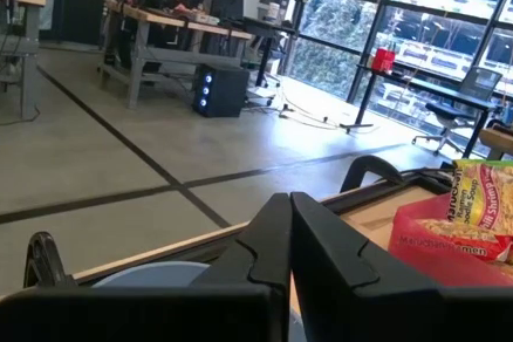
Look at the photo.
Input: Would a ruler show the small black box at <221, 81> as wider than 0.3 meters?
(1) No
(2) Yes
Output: (2) Yes
